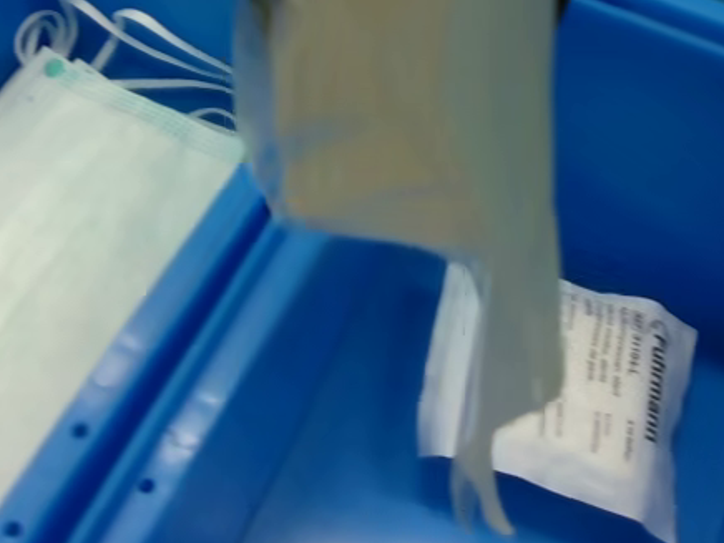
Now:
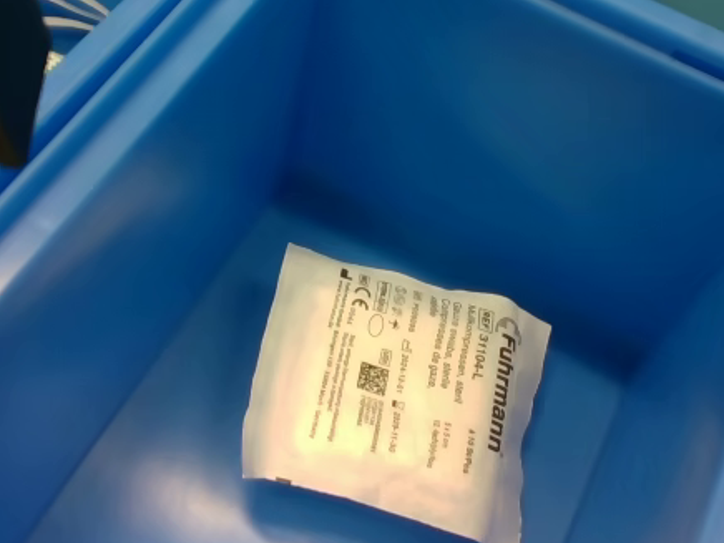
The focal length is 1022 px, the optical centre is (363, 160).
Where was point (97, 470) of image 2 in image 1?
[277, 487]
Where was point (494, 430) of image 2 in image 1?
[650, 422]
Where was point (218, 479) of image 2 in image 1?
[387, 486]
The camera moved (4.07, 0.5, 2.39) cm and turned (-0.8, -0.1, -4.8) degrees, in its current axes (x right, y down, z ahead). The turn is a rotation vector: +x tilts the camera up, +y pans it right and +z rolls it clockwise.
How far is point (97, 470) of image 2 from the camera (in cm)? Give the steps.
In image 1: (277, 487)
Lens distortion: small
Without the rotation = (277, 487) rotated by (0.8, 0.1, 4.8) degrees = (253, 463)
Shift in x = 253 - 97 = 156 px
Pixels from centre = 253 - 363 = -110 px
Depth = (focal length * move right - pixels from centre * move ahead) / shift = (1022 * 4.07 - (-110) * 2.39) / 156 = (4159.54 - (-262.9)) / 156 = 4422.44 / 156 = 28.3 cm
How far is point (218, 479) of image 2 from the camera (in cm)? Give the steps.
In image 1: (387, 486)
Lens distortion: small
Without the rotation = (387, 486) rotated by (0.8, 0.1, 4.8) degrees = (362, 471)
Shift in x = 362 - 218 = 144 px
Pixels from centre = 362 - 363 = -1 px
Depth = (focal length * move right - pixels from centre * move ahead) / shift = (1022 * 4.07 - (-1) * 2.39) / 144 = (4159.54 - (-2.39)) / 144 = 4161.93 / 144 = 28.9 cm
